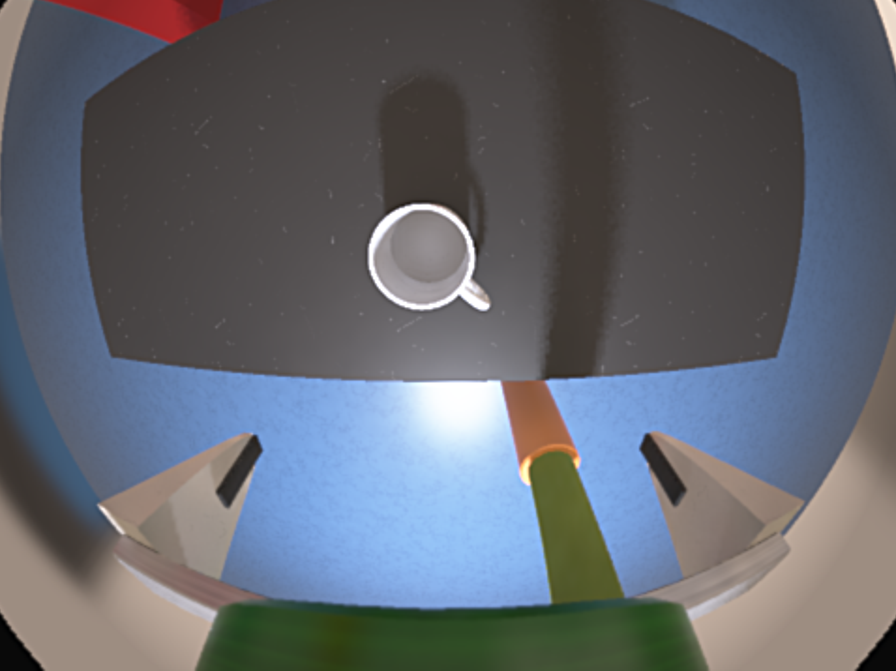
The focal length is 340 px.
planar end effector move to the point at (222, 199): Left: 286 mm, up: 73 mm.
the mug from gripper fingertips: 298 mm.
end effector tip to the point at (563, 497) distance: 344 mm.
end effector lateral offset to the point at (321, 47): Left: 147 mm.
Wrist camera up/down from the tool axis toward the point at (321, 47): Up.
